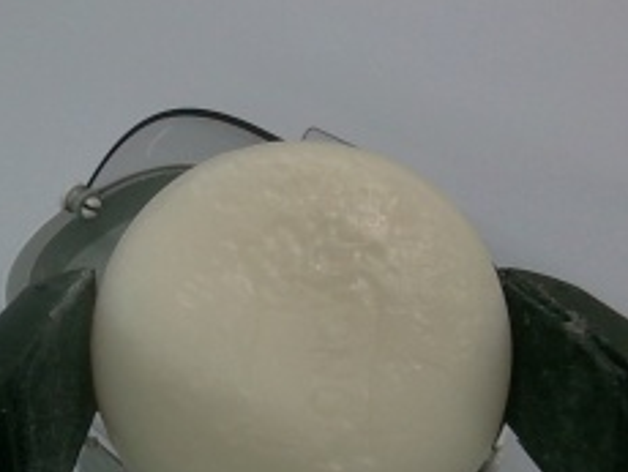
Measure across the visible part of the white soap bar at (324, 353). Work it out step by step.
True span ~ 6.1 cm
Opposite edges: (94, 353), (509, 353)
Apparent span = 509 - 94 = 415 px
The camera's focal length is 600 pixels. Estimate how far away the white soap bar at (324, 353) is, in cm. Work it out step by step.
Depth = focal length * true span / apparent span = 600 * 6.1 / 415 = 8.8 cm
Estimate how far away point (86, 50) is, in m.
0.28
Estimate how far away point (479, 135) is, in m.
0.22
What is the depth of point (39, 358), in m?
0.07
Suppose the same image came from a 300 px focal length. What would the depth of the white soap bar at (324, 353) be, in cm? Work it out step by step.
Depth = focal length * true span / apparent span = 300 * 6.1 / 415 = 4.4 cm
